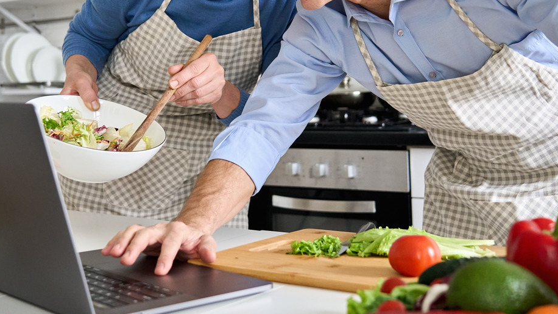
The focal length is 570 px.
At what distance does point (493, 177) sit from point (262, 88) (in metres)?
0.54

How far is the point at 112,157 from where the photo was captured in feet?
3.39

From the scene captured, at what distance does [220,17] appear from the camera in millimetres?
1433

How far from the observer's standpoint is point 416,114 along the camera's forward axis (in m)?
1.25

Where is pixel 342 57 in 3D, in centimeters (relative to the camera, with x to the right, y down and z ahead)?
(14, -22, 123)

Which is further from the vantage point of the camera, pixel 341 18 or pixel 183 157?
pixel 183 157

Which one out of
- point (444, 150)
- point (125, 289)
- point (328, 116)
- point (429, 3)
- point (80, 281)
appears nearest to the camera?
point (80, 281)

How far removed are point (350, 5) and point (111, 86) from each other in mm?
763

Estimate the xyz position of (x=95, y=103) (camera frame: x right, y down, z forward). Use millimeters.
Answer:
(-436, -126, 1340)

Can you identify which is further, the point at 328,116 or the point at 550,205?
the point at 328,116

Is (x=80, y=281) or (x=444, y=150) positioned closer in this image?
(x=80, y=281)

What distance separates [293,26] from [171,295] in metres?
0.75

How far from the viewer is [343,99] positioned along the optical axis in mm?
2432

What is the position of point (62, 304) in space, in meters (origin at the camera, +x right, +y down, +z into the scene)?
(-0.25, 0.17, 0.64)

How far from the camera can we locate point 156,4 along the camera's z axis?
1.44m

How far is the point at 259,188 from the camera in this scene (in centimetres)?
116

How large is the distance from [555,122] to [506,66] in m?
0.17

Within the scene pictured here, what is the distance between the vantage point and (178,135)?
156 centimetres

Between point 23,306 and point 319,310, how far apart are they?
374mm

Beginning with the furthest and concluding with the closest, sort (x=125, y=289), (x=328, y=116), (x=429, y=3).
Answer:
(x=328, y=116)
(x=429, y=3)
(x=125, y=289)

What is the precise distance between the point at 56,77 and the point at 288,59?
2235mm

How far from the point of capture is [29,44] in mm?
3082

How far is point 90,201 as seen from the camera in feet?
5.26
